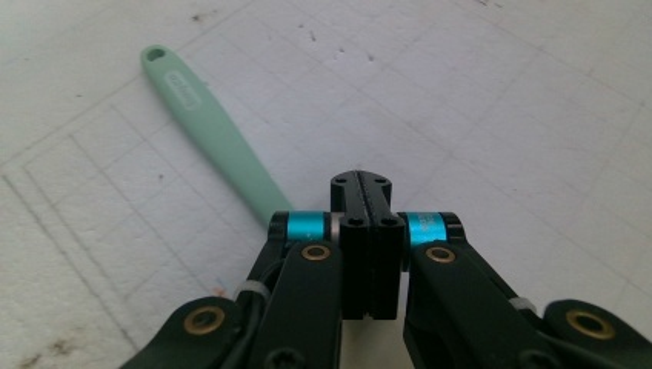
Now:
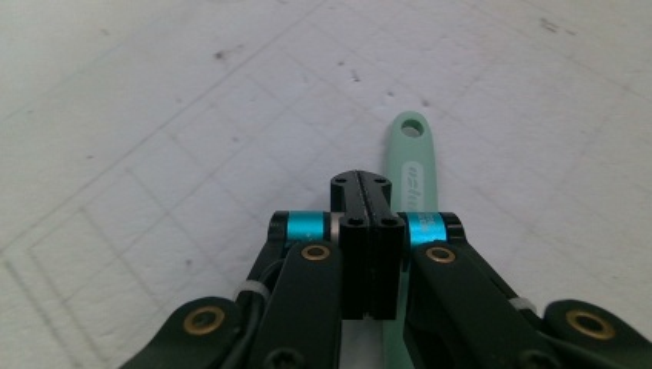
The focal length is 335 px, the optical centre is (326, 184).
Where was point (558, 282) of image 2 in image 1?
[470, 193]
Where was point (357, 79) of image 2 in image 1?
[314, 38]
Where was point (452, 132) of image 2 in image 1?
[392, 80]
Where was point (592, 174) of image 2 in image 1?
[505, 113]
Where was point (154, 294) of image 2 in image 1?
[131, 200]
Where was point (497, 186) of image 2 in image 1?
[425, 121]
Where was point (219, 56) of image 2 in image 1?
[196, 18]
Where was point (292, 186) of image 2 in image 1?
[253, 120]
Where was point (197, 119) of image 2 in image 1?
[174, 67]
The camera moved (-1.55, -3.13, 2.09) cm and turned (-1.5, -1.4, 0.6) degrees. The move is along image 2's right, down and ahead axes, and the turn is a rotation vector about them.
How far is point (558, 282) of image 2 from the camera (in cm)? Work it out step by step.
Match in image 1: (470, 193)
Lens distortion: small
Corrected for the turn = (470, 193) rotated by (1.5, 1.4, -0.6) degrees = (480, 183)
Shift in y = 183 − 282 = -99 px
Pixels from centre = 183 − 184 = -1 px
Depth = (focal length × move down − pixels from centre × move ahead) ÷ shift = (335 × (-3.13) − (-1) × 2.09) ÷ (-99) = (-1048.55 − (-2.09)) ÷ (-99) = -1046.46 ÷ (-99) = 10.6 cm
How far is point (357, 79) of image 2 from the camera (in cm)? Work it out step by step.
Match in image 1: (314, 38)
Lens distortion: small
Corrected for the turn = (314, 38) rotated by (1.5, 1.4, -0.6) degrees = (321, 28)
Shift in y = 28 − 79 = -51 px
Pixels from centre = 28 − 184 = -156 px
Depth = (focal length × move down − pixels from centre × move ahead) ÷ shift = (335 × (-3.13) − (-156) × 2.09) ÷ (-51) = (-1048.55 − (-326.04)) ÷ (-51) = -722.51 ÷ (-51) = 14.2 cm
